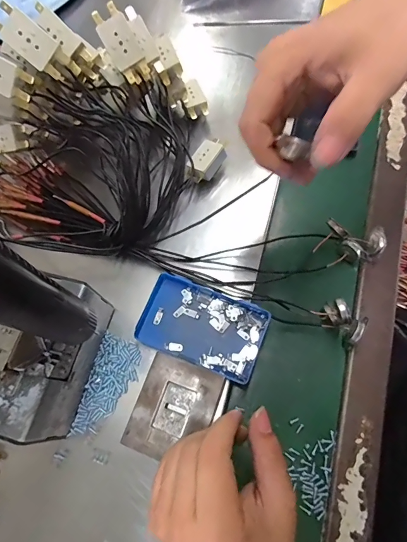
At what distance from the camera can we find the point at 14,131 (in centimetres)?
37.4

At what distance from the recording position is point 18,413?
0.832ft

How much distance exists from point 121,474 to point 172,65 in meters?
0.391

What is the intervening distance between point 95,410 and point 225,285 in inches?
6.55

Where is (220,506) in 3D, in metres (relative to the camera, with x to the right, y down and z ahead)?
(0.010, 0.131, 0.200)

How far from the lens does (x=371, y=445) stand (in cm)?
31.9

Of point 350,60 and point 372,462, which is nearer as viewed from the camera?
point 350,60

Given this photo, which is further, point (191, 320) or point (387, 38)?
point (191, 320)

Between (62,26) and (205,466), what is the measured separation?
359mm

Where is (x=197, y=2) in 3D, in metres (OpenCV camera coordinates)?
(-0.009, -0.397, 0.526)

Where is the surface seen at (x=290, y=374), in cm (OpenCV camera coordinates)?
(8.4, 10.0, 34.8)

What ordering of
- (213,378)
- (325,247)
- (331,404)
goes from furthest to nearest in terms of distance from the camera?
(325,247)
(331,404)
(213,378)

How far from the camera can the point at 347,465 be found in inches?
12.42

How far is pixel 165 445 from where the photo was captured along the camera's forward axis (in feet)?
0.954

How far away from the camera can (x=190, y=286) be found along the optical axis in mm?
355

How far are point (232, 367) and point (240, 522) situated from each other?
135 mm

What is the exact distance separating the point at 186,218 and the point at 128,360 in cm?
16.4

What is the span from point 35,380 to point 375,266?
0.333 m

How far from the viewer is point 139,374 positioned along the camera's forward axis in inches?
13.16

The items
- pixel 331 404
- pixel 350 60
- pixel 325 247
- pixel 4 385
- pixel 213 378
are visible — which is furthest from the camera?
pixel 325 247

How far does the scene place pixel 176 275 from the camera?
35.8cm

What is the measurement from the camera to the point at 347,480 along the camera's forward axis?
1.022ft
